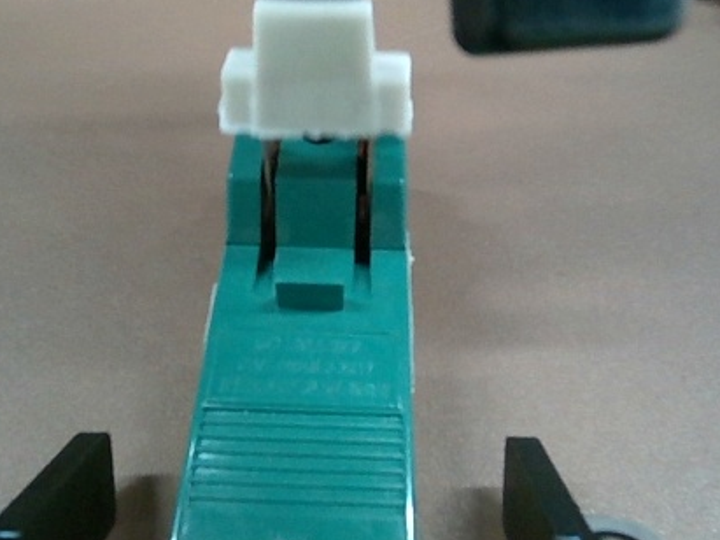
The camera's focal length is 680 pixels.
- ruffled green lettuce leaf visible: 0
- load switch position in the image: column 302, row 440
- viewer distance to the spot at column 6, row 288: 0.187 m
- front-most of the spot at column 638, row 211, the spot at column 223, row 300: the spot at column 223, row 300
